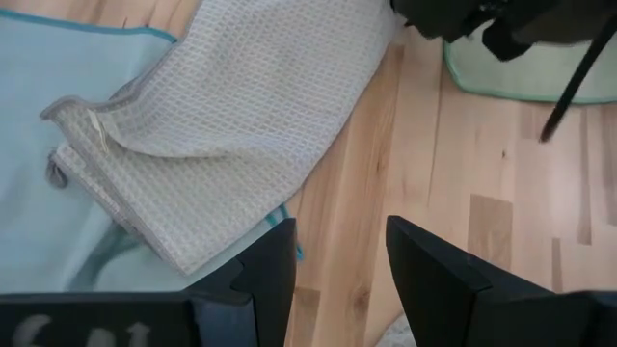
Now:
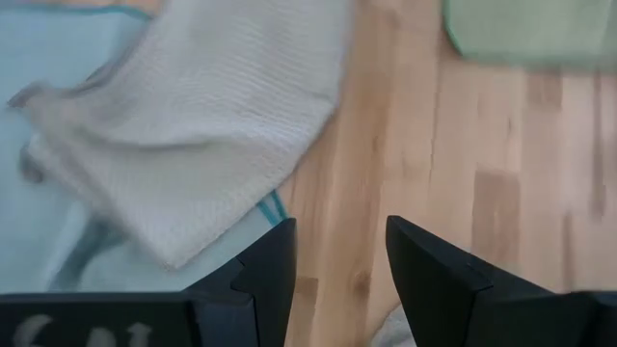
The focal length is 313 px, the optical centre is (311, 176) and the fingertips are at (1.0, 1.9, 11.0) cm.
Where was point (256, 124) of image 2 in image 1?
[269, 139]
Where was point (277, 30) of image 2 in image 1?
[292, 54]
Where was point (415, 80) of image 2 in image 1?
[417, 108]
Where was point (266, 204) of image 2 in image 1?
[274, 217]
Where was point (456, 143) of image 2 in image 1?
[454, 168]
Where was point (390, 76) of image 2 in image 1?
[395, 103]
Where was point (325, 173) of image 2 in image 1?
[331, 190]
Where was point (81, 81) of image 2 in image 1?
[108, 96]
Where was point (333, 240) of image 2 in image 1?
[335, 255]
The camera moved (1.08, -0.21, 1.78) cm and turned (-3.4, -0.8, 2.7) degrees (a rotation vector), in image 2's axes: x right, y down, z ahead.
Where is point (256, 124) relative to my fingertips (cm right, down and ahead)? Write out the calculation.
Same point in image 1: (269, 139)
Lens distortion: small
Corrected for the turn = (269, 139) rotated by (3.4, 0.8, -2.7) degrees = (271, 122)
Disparity in x = 271 - 256 = 15 px
Pixels from centre = 271 - 311 = -40 px
Depth = (focal length * move right - pixels from centre * move ahead) / disparity = (313 * 1.08 - (-40) * 1.78) / 15 = (338.04 - (-71.2)) / 15 = 409.24 / 15 = 27.3 cm
Right of the camera = (x - centre x) * depth / focal length = (256 - 311) * 27.3 / 313 = -4.8 cm
Down from the camera = (y - centre y) * depth / focal length = (124 - 176) * 27.3 / 313 = -4.5 cm
From the fingertips = (right, down, depth) - fingertips = (-4.8, -4.5, 27.3) - (1.0, 1.9, 11.0) = (-5.8, -6.4, 16.3) cm
Would closing now pinch that exact spot? no
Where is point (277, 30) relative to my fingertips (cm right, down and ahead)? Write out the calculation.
Same point in image 1: (292, 54)
Lens distortion: small
Corrected for the turn = (292, 54) rotated by (3.4, 0.8, -2.7) degrees = (290, 33)
Disparity in x = 290 - 277 = 13 px
Pixels from centre = 290 - 311 = -21 px
Depth = (focal length * move right - pixels from centre * move ahead) / disparity = (313 * 1.08 - (-21) * 1.78) / 13 = (338.04 - (-37.38)) / 13 = 375.42 / 13 = 28.9 cm
Right of the camera = (x - centre x) * depth / focal length = (277 - 311) * 28.9 / 313 = -3.1 cm
Down from the camera = (y - centre y) * depth / focal length = (30 - 176) * 28.9 / 313 = -13.5 cm
From the fingertips = (right, down, depth) - fingertips = (-3.1, -13.5, 28.9) - (1.0, 1.9, 11.0) = (-4.1, -15.4, 17.9) cm
Would closing now pinch that exact spot? no
